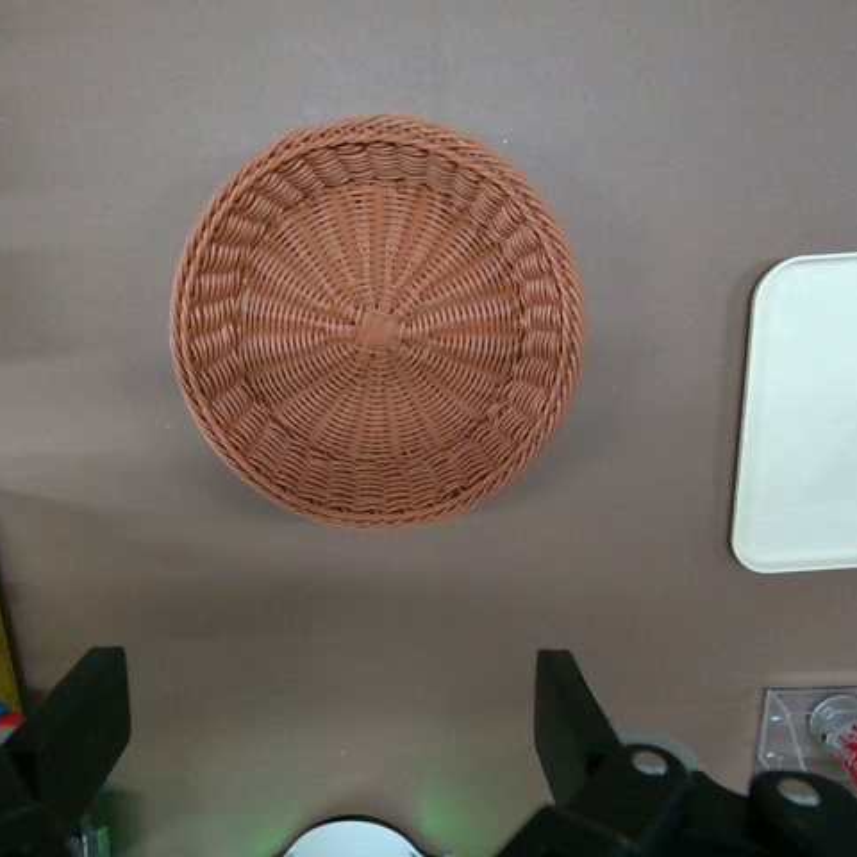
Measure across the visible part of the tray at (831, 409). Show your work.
Physical size ≈ 26.7 cm
Edges: (842, 254), (842, 568)
Size in the image = 568 - 254 = 314 px
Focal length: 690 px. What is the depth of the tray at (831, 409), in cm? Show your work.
Distance from the camera = focal length · physical size / size in the image = 690 · 26.7 / 314 = 58.7 cm
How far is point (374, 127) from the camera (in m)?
0.45
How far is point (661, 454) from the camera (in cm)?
57.2
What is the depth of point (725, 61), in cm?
48.4
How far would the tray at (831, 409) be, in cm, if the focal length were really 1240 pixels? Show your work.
Distance from the camera = focal length · physical size / size in the image = 1240 · 26.7 / 314 = 105.4 cm
